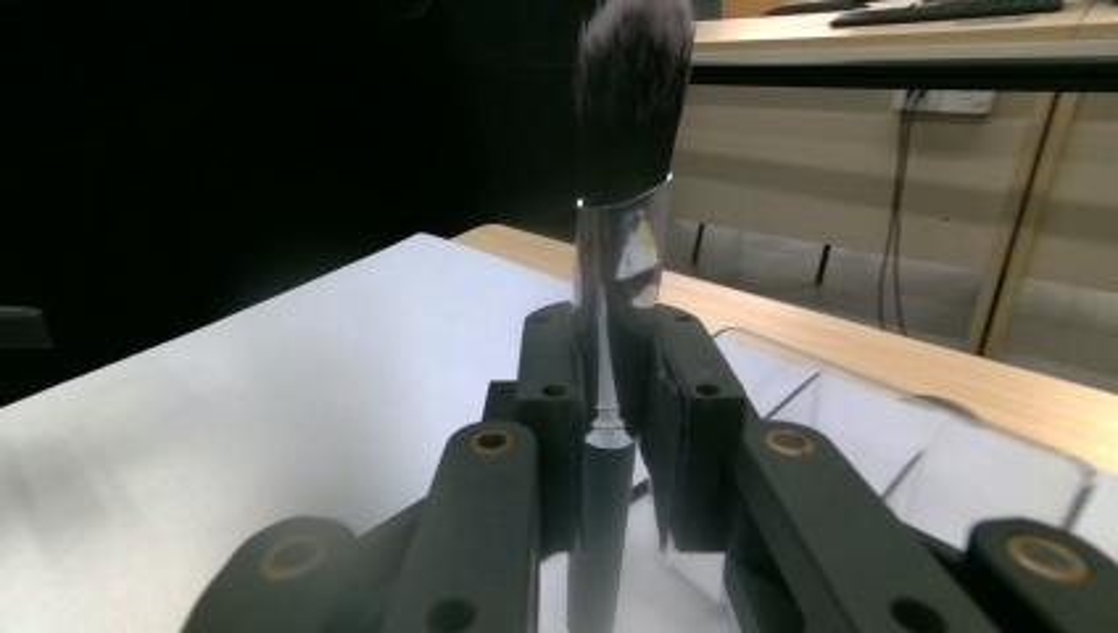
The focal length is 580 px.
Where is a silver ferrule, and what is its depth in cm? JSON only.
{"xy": [618, 236], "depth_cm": 7.9}
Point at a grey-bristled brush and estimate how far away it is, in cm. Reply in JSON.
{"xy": [639, 32], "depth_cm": 6.7}
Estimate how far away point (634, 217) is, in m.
0.079
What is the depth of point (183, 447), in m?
0.392
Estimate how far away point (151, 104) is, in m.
0.902
